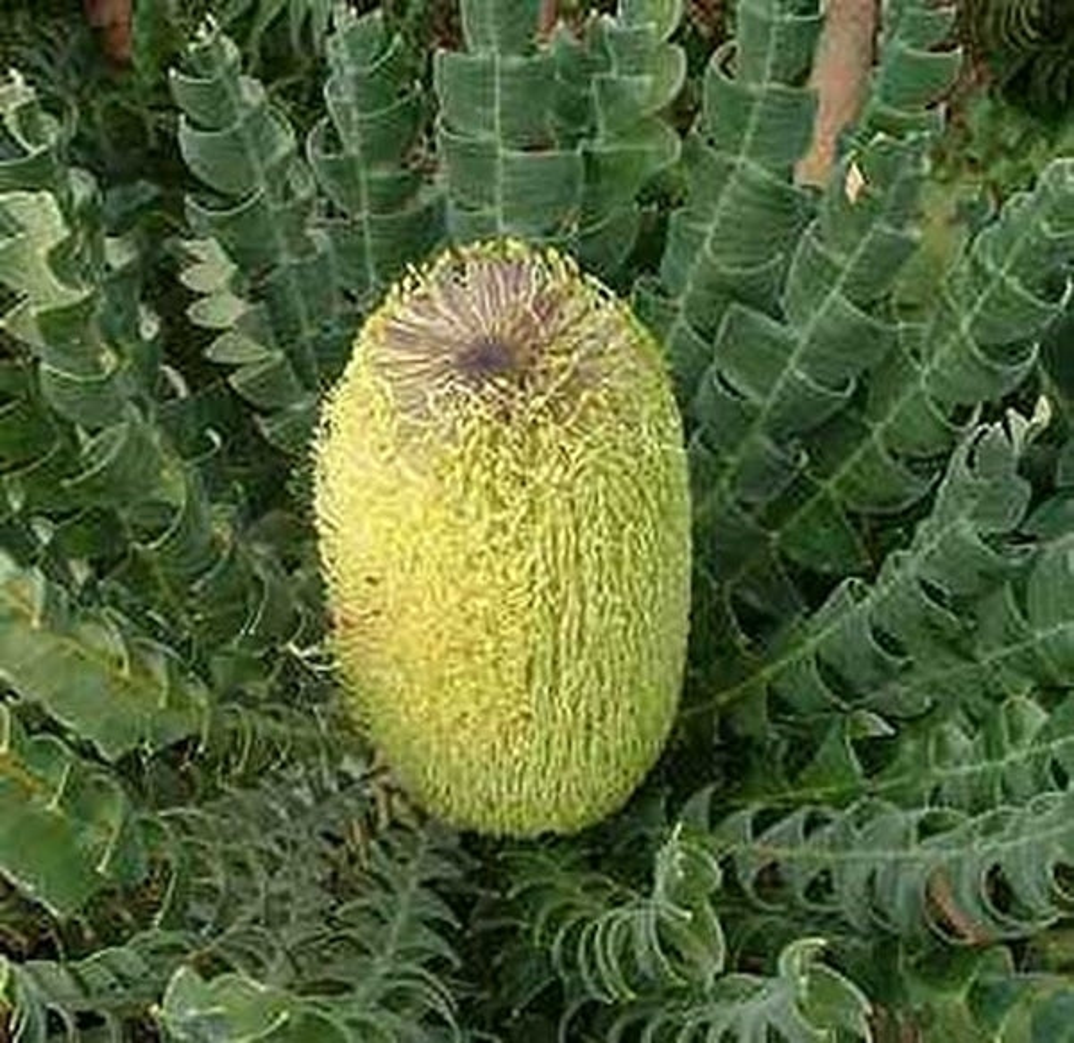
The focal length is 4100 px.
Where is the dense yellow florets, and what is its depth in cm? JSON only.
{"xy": [509, 539], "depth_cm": 90.0}
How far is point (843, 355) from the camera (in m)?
1.02
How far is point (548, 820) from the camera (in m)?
1.00
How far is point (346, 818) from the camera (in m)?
1.05
